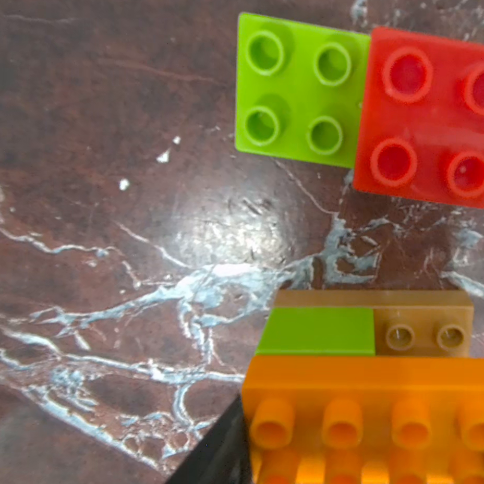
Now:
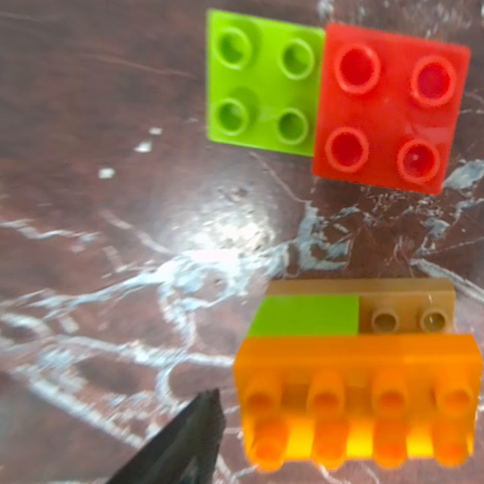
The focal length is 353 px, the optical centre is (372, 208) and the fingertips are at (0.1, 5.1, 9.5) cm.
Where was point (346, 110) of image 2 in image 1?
[393, 119]
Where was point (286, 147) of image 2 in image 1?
[318, 158]
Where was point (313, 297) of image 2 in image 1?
[323, 310]
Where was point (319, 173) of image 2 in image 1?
[361, 186]
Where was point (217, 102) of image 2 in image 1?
[247, 110]
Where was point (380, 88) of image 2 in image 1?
[430, 96]
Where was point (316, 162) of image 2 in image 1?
[357, 175]
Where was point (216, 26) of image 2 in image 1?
[247, 29]
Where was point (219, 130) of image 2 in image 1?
[249, 140]
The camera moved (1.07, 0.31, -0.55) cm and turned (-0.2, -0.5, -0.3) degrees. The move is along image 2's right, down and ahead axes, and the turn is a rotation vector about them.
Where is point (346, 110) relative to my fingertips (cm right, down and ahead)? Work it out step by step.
Match in image 1: (393, 119)
Lens distortion: small
Corrected for the turn = (393, 119) rotated by (0.2, 0.5, 0.3) degrees = (397, 118)
Parallax in x = 397 - 346 = 51 px
Pixels from centre = 397 - 372 = 25 px
Depth = (focal length · move right - pixels from centre · move ahead) / parallax = (353 · 1.07 - 25 · (-0.55)) / 51 = (377.71 - (-13.75)) / 51 = 391.46 / 51 = 7.7 cm
Right of the camera = (x - centre x) · depth / focal length = (346 - 372) · 7.7 / 353 = -0.6 cm
Down from the camera = (y - centre y) · depth / focal length = (110 - 208) · 7.7 / 353 = -2.1 cm
Offset = (right, down, depth) - fingertips = (-0.6, -2.1, 7.7) - (0.1, 5.1, 9.5) = (-0.7, -7.2, -1.8) cm
Between the fingers? no
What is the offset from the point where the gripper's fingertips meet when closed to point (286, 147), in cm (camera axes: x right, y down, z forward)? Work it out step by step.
Match in image 1: (318, 158)
Lens distortion: small
Corrected for the turn = (318, 158) rotated by (0.2, 0.5, 0.3) degrees = (321, 157)
Parallax in x = 321 - 286 = 35 px
Pixels from centre = 321 - 372 = -51 px
Depth = (focal length · move right - pixels from centre · move ahead) / parallax = (353 · 1.07 - (-51) · (-0.55)) / 35 = (377.71 - 28.05) / 35 = 349.66 / 35 = 10.0 cm
Right of the camera = (x - centre x) · depth / focal length = (286 - 372) · 10.0 / 353 = -2.4 cm
Down from the camera = (y - centre y) · depth / focal length = (147 - 208) · 10.0 / 353 = -1.7 cm
Offset = (right, down, depth) - fingertips = (-2.4, -1.7, 10.0) - (0.1, 5.1, 9.5) = (-2.5, -6.8, 0.5) cm
Between the fingers? no
